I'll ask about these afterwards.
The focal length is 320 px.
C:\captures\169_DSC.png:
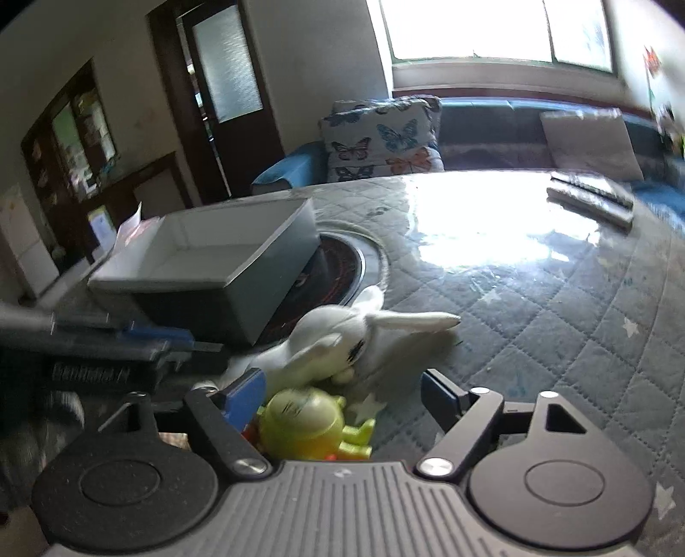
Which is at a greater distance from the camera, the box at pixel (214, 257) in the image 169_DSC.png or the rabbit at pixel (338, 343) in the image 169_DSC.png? the box
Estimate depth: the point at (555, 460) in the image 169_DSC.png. 5.0 cm
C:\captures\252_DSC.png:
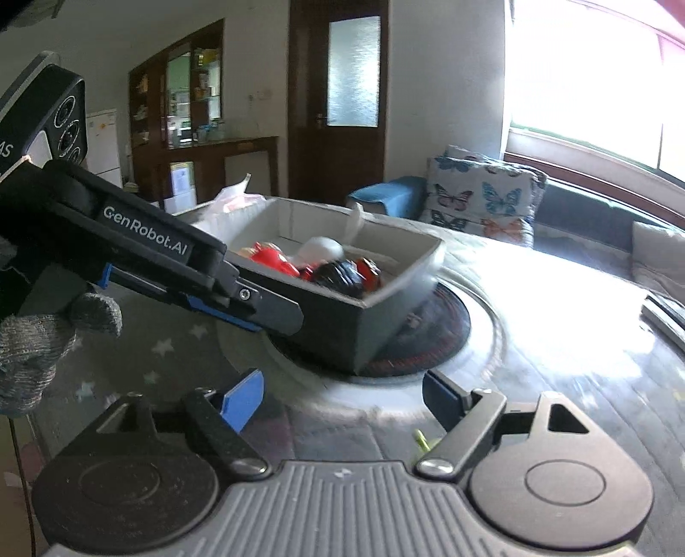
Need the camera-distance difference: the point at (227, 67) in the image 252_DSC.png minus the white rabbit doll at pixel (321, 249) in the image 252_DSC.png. 190.5 cm
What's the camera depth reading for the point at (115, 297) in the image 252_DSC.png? 35.4 cm
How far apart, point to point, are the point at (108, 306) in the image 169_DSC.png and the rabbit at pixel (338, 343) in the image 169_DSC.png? 34.3 cm
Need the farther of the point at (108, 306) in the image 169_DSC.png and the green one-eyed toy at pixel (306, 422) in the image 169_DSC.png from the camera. the point at (108, 306) in the image 169_DSC.png
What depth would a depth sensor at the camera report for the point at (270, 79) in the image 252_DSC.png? 215.2 cm
